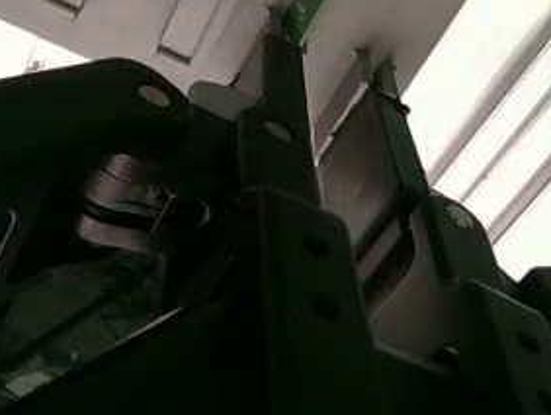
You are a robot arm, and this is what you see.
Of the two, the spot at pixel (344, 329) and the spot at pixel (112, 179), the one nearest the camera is the spot at pixel (344, 329).
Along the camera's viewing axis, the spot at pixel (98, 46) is 279 millimeters out.
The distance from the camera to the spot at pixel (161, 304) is 106 millimeters.
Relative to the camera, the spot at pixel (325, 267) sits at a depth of 88 millimeters.
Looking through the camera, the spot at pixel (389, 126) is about 142 millimeters away.
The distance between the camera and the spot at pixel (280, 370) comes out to 72 millimeters.
